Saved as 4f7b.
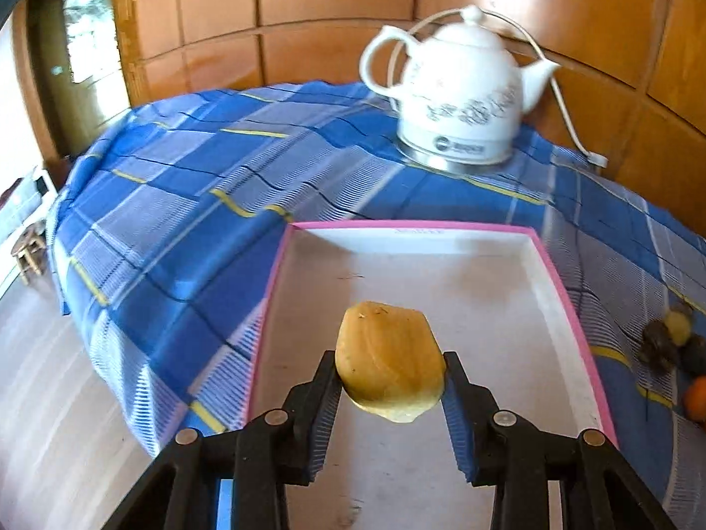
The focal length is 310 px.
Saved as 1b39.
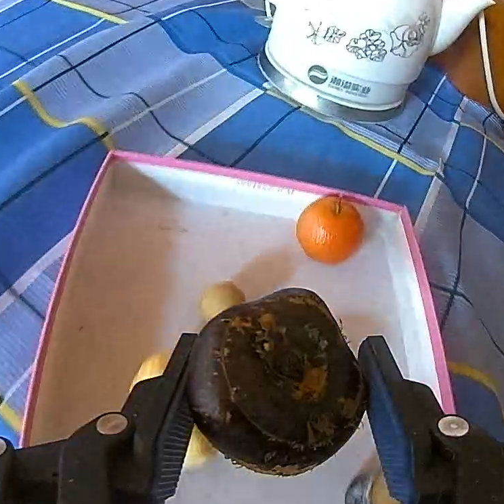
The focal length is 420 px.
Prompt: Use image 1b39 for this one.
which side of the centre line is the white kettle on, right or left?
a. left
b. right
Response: b.

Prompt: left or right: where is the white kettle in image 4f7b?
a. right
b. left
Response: a.

